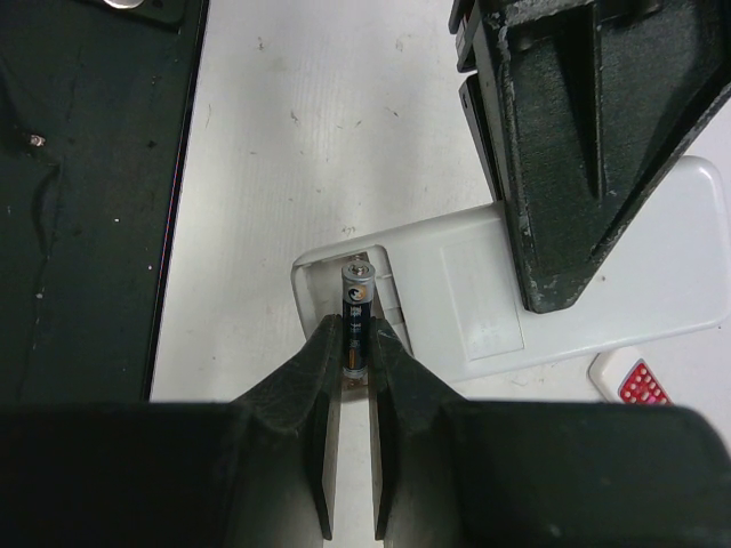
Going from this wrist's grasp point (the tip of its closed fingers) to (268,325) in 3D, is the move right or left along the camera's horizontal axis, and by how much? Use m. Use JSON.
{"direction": "left", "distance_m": 0.062}

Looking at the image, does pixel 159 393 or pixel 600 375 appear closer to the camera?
pixel 159 393

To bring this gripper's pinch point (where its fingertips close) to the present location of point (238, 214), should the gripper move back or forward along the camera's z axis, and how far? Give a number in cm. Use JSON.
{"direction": "forward", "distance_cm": 15.4}

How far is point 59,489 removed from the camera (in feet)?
0.10

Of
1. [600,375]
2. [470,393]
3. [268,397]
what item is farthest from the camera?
[600,375]

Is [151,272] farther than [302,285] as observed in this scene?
Yes

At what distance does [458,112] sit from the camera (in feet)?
1.19

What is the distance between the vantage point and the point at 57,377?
26.4 centimetres

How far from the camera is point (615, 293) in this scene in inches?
5.11

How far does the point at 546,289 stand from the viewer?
0.12 m

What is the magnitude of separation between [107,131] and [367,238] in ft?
0.72

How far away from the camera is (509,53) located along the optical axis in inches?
4.14

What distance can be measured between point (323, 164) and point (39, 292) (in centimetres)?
19.5

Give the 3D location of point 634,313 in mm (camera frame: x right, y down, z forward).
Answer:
(80, 12, 131)

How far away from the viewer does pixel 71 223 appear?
26.7 cm

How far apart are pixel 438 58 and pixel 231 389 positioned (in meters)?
0.29

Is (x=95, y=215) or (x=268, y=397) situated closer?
(x=268, y=397)

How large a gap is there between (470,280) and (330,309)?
0.151 ft

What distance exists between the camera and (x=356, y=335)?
0.445ft

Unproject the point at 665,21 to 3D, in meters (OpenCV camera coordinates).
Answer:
(0.070, -0.059, 0.104)

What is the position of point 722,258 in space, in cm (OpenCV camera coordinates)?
(10.4, -0.4, 12.9)

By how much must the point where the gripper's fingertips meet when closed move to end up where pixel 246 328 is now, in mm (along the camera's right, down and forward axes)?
(-76, 19, 156)

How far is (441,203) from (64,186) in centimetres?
25.8

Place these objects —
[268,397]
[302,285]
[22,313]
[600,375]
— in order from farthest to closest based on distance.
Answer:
[600,375] → [22,313] → [302,285] → [268,397]

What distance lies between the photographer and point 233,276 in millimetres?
302

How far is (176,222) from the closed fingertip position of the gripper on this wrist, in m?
0.19

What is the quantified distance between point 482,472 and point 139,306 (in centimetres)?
29.1
